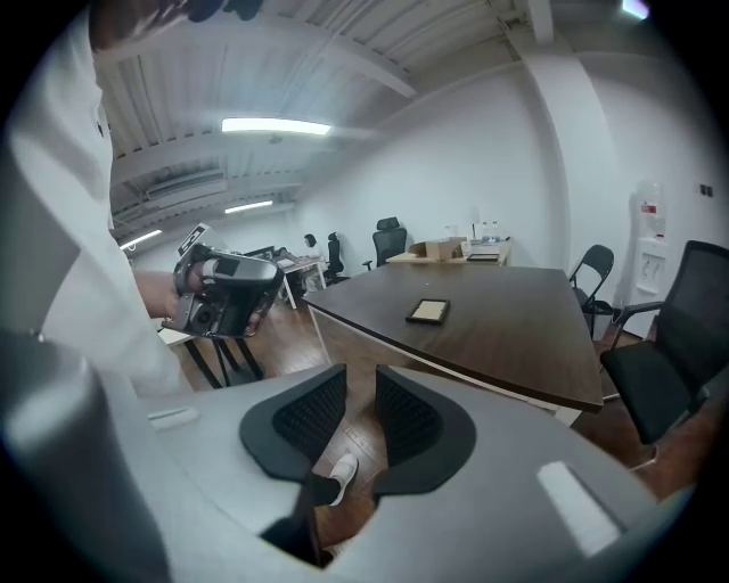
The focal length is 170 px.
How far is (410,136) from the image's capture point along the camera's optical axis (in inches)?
62.74

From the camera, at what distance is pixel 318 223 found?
12.149 ft

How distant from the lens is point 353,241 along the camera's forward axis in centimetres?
303.3

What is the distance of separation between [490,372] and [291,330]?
2.10 m

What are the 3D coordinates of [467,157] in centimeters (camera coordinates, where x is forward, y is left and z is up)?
(129.7, -100.1, 128.7)

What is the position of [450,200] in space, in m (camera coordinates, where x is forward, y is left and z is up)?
(1.622, -0.913, 0.945)

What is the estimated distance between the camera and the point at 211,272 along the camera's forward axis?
0.16 m

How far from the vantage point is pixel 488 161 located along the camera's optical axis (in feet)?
3.87

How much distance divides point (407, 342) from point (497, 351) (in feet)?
0.65

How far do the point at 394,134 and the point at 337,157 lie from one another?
1.26 m

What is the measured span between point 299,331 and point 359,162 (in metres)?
2.57

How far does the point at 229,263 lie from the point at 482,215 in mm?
1966

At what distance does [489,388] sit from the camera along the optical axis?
0.25 meters

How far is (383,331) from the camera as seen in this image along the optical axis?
1.496 feet

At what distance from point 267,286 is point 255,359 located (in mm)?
1787

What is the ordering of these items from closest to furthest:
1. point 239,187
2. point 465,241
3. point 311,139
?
point 465,241 < point 311,139 < point 239,187

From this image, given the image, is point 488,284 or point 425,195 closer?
point 488,284

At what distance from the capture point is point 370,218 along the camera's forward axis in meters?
2.55

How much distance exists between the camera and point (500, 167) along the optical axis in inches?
44.42

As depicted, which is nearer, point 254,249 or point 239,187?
point 239,187

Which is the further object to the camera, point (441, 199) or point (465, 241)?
point (441, 199)

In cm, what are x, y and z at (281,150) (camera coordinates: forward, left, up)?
(231.9, 143.3, 237.7)

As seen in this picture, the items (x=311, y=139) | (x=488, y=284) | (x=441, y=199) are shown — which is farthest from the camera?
(x=311, y=139)
